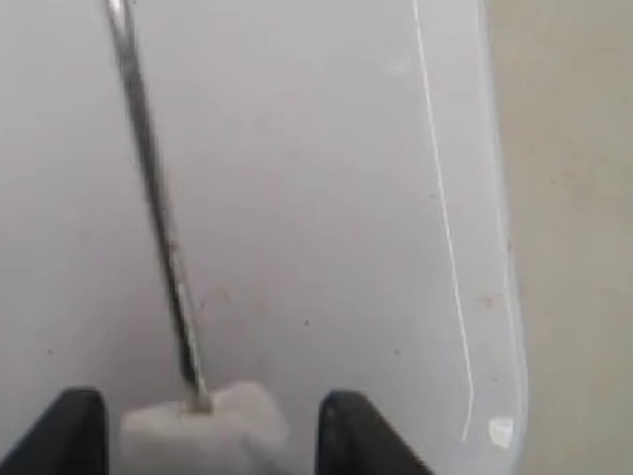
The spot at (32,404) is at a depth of 6.1 in.
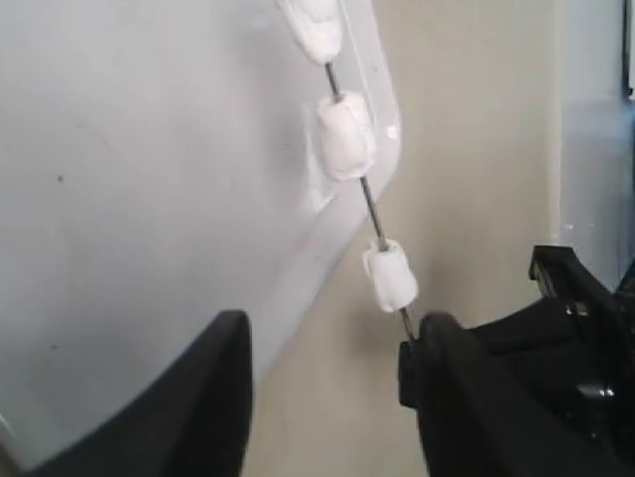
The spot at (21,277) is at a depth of 6.7 in.
